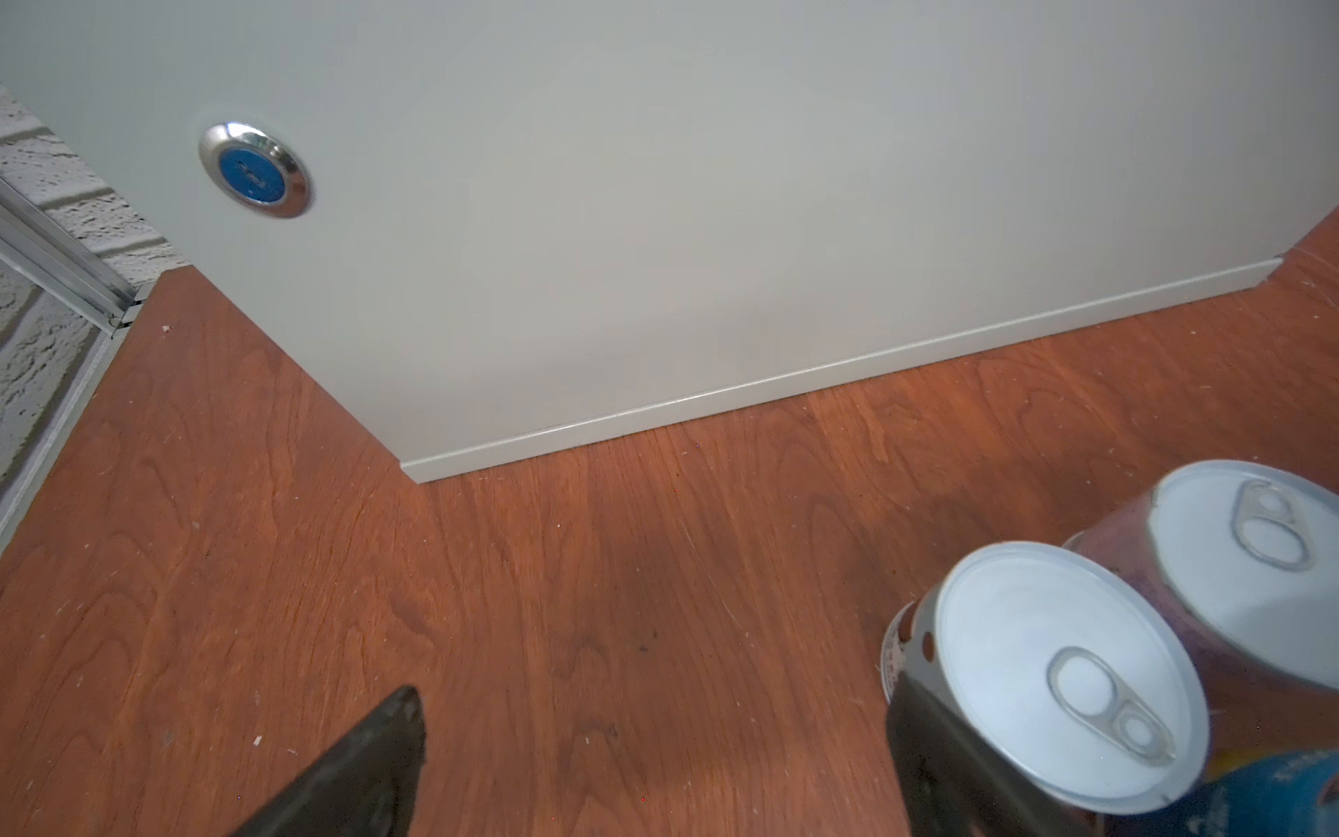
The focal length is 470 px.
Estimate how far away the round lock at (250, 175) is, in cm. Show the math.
Physical size ~ 2.3 cm
Endpoints: (235, 199), (275, 141)
Size in the image = sqrt((275 - 235)**2 + (199 - 141)**2) = 70 px
Distance = focal length * physical size / size in the image = 470 * 2.3 / 70 = 15.4 cm
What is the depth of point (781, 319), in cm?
24.0
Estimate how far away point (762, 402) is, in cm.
29.1
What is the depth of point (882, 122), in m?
0.171
